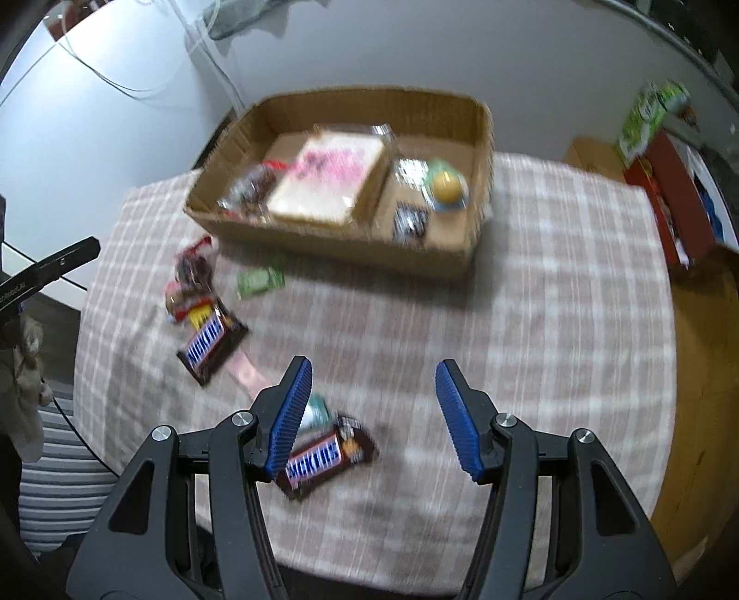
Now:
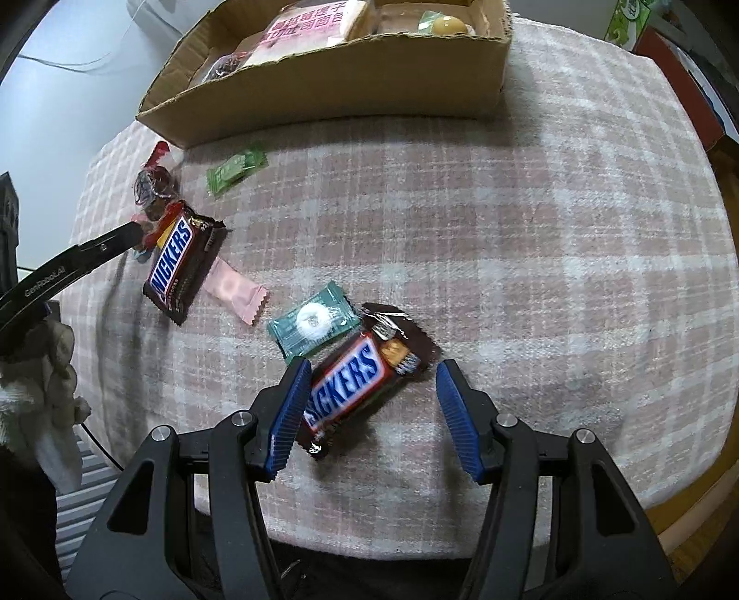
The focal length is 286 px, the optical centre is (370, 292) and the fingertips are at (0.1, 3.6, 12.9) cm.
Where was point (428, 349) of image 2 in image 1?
[371, 449]
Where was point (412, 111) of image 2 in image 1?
[396, 269]
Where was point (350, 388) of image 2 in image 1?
[319, 464]
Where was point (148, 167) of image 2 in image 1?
[190, 254]
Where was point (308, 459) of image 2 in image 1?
[285, 499]
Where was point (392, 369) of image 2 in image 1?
[347, 458]
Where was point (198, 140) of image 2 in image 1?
[232, 238]
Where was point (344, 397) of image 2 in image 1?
[315, 469]
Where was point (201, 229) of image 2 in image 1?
[231, 329]
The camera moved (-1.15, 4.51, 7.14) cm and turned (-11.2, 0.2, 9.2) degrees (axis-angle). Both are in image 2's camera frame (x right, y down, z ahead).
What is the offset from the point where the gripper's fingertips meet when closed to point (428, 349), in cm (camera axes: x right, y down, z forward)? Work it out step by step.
Match in image 1: (371, 449)
Lens distortion: large, but it mostly cancels out here
With the camera's turn undone = (371, 449) rotated by (11.2, -0.2, -9.2) degrees = (389, 381)
Shift in x = 389 - 428 = -39 px
Pixels from centre = 389 - 370 = 19 px
Depth = (focal length * move right - pixels from centre * move ahead) / shift = (286 * (-1.15) - 19 * 7.14) / (-39) = (-328.9 - 135.66) / (-39) = -464.56 / (-39) = 11.9 cm
Right of the camera ~ 2.5 cm
Down from the camera ~ 2.5 cm
Offset = (right, down, depth) - fingertips = (2.5, 2.5, 11.9) - (0.1, 3.6, 12.9) = (2.4, -1.1, -1.0) cm
Would closing now pinch that exact spot? maybe
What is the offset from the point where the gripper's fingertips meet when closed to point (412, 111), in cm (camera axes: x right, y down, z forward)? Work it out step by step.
Match in image 1: (396, 269)
Lens distortion: too large to triangulate
Depth ~ 14.2 cm
Right of the camera ~ 2.4 cm
Down from the camera ~ -10.6 cm
Offset = (right, down, depth) - fingertips = (2.4, -10.6, 14.2) - (0.1, 3.6, 12.9) = (2.3, -14.2, 1.3) cm
Would closing now pinch that exact spot? no
